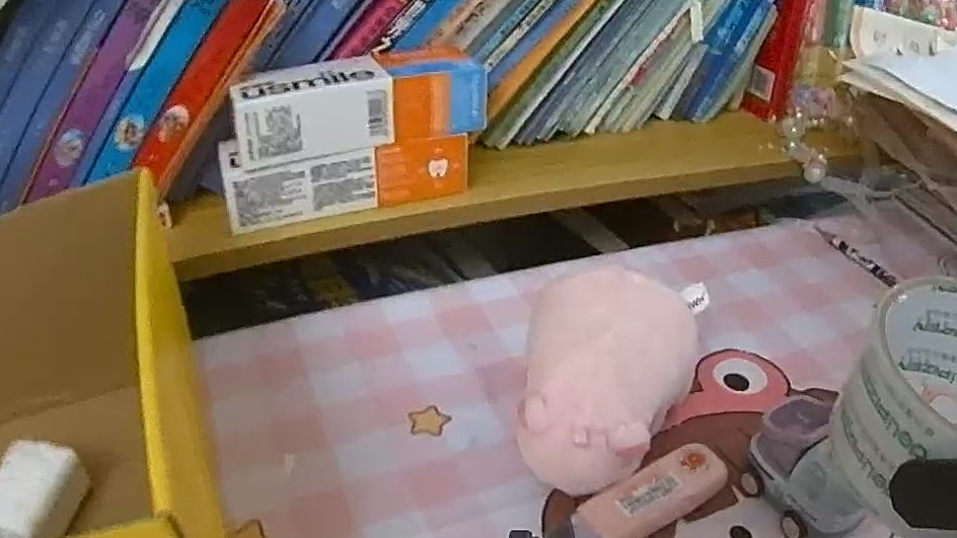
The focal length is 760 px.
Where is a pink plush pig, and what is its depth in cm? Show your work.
Location: (612, 344)
Edge pixels: (588, 493), (626, 269)
Apparent size = sqrt((626 - 588)**2 + (493 - 269)**2) = 227 px
Real size ~ 9.9 cm
Depth = focal length * real size / apparent size = 760 * 9.9 / 227 = 33.1 cm
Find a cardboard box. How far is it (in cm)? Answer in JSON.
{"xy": [44, 321], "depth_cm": 31.2}
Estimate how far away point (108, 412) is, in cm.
34.4
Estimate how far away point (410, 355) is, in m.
0.394
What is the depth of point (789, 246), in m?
0.512
